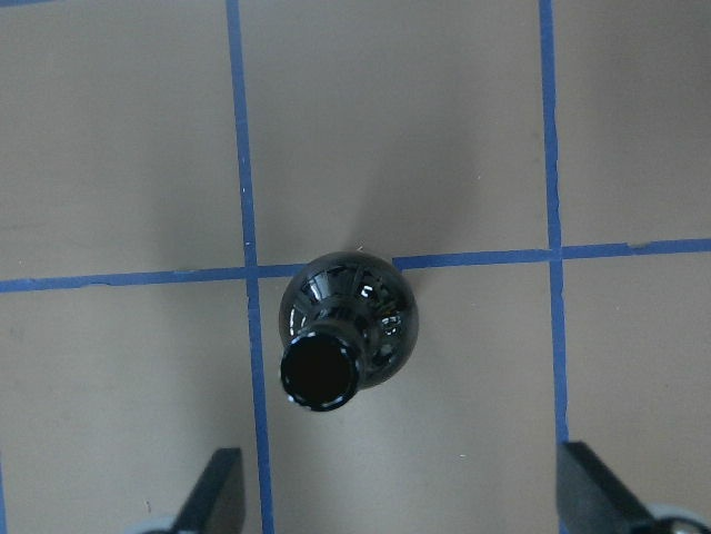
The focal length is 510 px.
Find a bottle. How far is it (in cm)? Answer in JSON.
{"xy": [349, 334], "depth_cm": 17.3}
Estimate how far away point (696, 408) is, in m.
0.396
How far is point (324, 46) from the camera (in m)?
0.408
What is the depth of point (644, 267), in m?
0.395
